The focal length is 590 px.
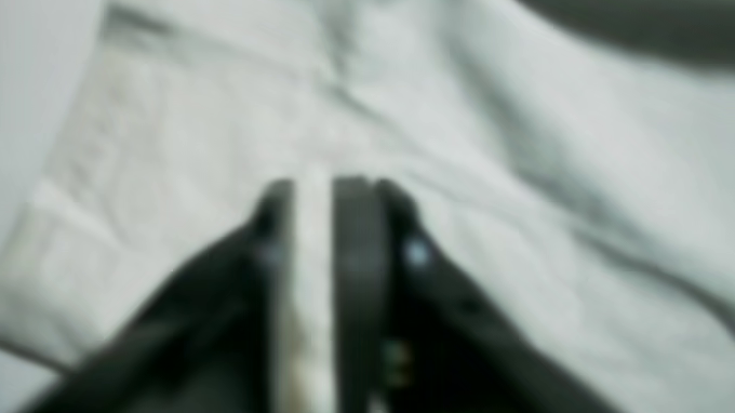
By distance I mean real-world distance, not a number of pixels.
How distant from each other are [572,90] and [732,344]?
0.259ft

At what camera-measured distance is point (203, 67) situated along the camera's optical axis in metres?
0.160

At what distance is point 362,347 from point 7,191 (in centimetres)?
12.2

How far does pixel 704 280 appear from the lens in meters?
0.159

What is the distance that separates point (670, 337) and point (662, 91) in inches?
2.54

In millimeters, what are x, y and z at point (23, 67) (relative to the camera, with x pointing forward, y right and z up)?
(161, -97, 39)

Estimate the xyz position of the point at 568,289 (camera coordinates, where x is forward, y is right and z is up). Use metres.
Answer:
(0.159, 0.053, -0.022)

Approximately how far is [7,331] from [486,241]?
13.7cm

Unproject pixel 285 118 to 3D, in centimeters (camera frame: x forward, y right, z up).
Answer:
(16.0, -2.2, 2.3)

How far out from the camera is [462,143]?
16.0 cm

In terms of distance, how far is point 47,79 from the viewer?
0.527ft

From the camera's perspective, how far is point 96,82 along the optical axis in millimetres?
160

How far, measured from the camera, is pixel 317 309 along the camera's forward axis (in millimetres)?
155

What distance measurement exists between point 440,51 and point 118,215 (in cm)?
9.8

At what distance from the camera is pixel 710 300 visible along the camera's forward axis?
159 millimetres

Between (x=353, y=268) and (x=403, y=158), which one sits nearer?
(x=353, y=268)

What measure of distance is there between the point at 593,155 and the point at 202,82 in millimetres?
106

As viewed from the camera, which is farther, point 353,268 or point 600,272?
point 600,272

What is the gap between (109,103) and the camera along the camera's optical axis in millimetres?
160

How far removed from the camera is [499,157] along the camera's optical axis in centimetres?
16.0

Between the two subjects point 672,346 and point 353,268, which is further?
point 672,346
